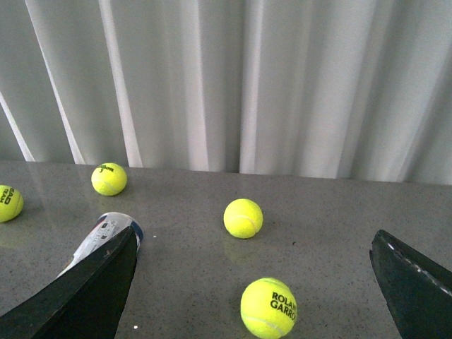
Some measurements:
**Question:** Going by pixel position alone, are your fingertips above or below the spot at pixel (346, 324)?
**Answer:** Above.

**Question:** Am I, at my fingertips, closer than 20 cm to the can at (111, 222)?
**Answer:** Nope.

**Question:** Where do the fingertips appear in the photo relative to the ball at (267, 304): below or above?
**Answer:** Above.

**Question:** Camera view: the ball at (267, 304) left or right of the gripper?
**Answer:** Right.

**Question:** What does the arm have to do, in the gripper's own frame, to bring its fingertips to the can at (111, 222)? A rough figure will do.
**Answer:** 18 cm left / 20 cm down / 25 cm forward.

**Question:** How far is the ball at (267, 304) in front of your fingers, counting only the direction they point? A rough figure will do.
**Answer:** 13 cm.

